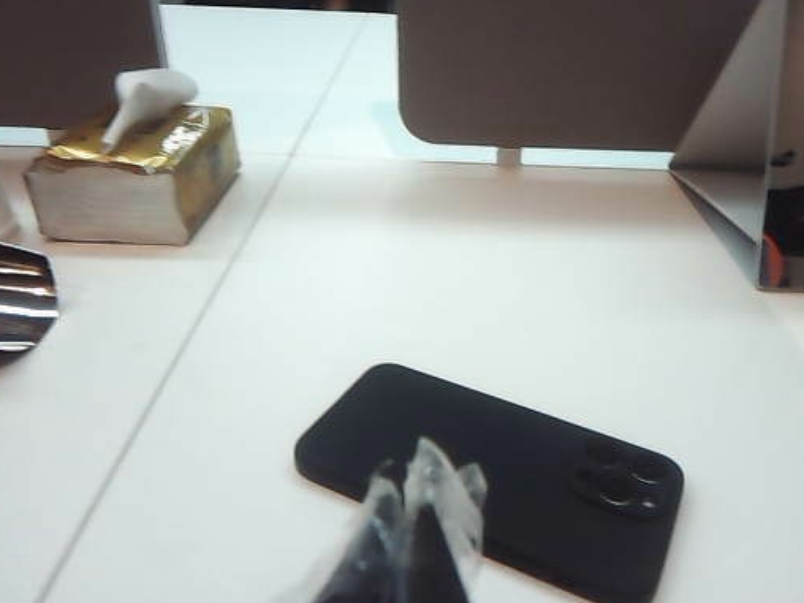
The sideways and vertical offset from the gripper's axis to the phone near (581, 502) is 53 millimeters right and 162 millimeters down.
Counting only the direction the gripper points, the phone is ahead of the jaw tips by 145 millimeters.
